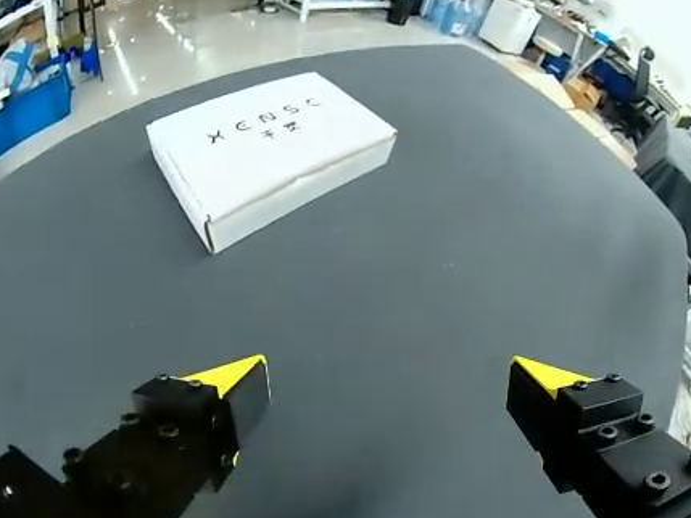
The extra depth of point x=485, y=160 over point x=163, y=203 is 11.3 cm.
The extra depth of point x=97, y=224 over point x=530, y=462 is 5.0 cm.
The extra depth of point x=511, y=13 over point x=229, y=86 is 227.2 cm.
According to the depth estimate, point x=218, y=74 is 175.9 cm from the camera.
